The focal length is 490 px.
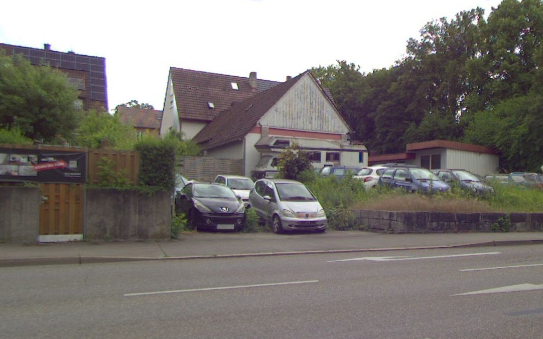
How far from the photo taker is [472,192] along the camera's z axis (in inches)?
708

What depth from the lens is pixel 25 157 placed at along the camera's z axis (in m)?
12.2

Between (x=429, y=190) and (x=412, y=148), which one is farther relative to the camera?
(x=412, y=148)

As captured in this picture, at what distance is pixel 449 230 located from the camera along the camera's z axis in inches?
583

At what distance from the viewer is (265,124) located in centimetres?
3174

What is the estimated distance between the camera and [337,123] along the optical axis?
1336 inches

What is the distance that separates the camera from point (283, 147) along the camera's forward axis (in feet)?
94.9

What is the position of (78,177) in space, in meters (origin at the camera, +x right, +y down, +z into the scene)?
(-4.57, 0.21, 12.56)

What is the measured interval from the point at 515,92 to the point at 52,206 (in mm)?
43084

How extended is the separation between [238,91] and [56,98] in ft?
106

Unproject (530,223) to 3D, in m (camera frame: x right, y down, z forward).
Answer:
(9.38, 1.86, 16.84)

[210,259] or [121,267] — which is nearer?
[121,267]

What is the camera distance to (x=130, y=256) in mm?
9963

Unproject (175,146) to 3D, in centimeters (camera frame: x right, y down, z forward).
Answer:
(-245, -57, 1341)

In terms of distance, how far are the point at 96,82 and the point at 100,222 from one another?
116 ft

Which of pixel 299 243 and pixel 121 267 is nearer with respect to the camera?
pixel 121 267

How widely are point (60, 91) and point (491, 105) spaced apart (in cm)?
3553

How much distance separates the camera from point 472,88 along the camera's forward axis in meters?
49.4

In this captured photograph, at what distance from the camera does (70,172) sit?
40.9ft

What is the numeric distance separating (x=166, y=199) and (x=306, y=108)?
68.7 feet

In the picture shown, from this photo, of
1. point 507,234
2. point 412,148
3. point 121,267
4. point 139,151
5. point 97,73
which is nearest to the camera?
point 121,267

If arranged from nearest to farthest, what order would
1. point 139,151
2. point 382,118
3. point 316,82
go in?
point 139,151
point 316,82
point 382,118

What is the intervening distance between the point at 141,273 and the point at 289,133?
21375mm
